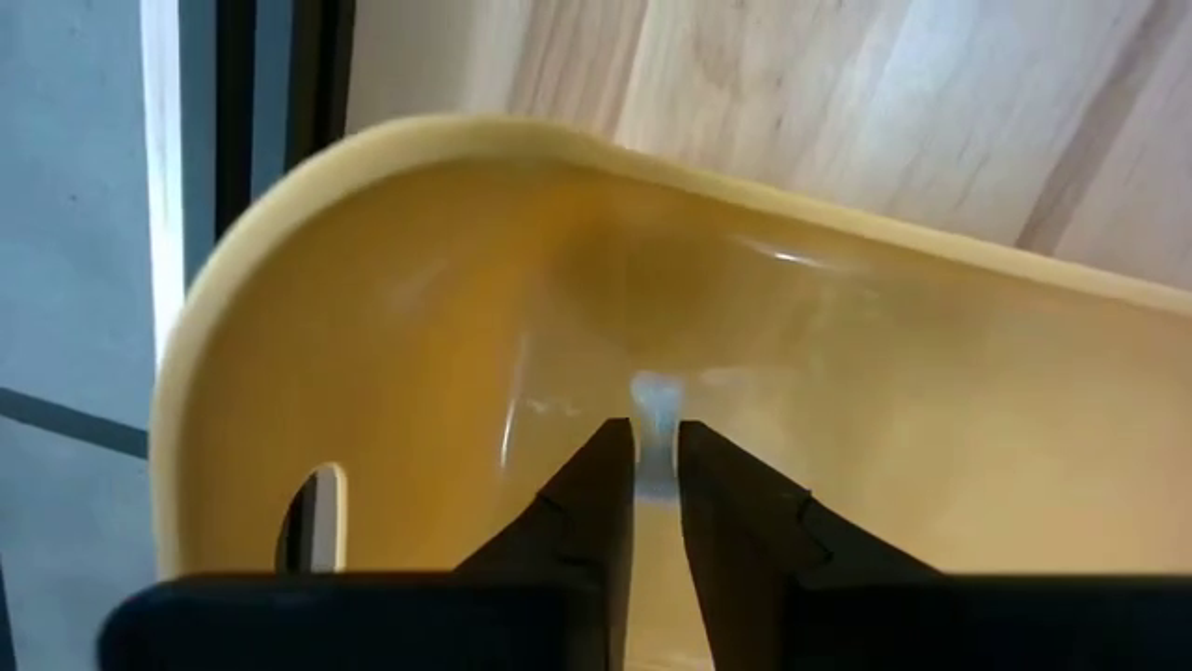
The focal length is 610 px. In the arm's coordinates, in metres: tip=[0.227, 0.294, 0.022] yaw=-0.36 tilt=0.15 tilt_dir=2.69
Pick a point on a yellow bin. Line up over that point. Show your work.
Yellow bin: pixel (1015, 425)
Where the gripper would land: (663, 402)
Gap right in the picture ≈ 0.073 m
Gap up in the picture ≈ -0.004 m
Picture right, in the arm's axes = (cos(yaw), sin(yaw)) = (cos(-0.36), sin(-0.36)) = (0.936, -0.352)
Picture up, in the arm's axes = (-sin(yaw), cos(yaw)) = (0.352, 0.936)
Move = gap right * picture right + gap up * picture up = 0.073 * (0.936, -0.352) + (-0.004) * (0.352, 0.936) = (0.067, -0.029) m
New position = tip + move = (0.227, 0.294) + (0.067, -0.029) = (0.294, 0.265) m
Length of the move = sqrt(0.067^2 + (-0.029)^2) = 0.073 m
Lined up already (within 0.02 m)? 0.073 >= 0.02, so no
